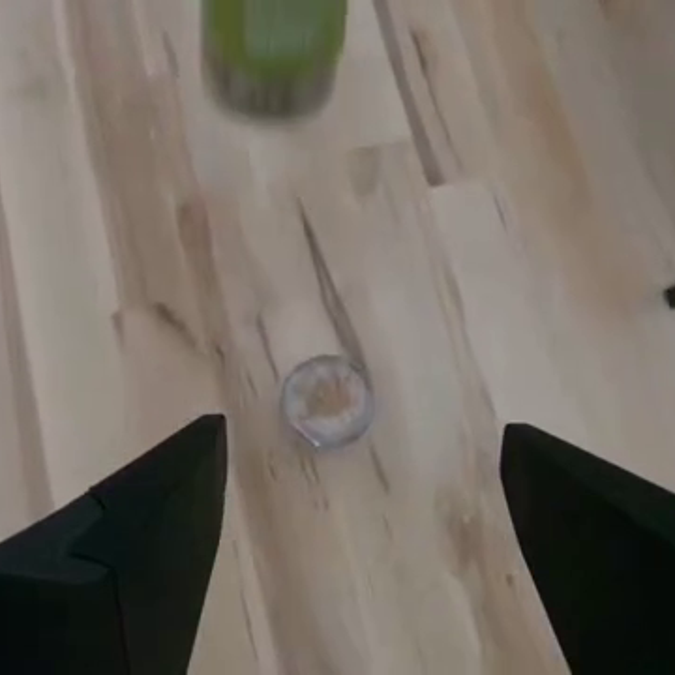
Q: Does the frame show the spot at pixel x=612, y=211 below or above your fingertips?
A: above
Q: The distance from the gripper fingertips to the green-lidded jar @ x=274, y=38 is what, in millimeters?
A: 121
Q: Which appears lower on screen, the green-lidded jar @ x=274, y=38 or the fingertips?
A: the fingertips
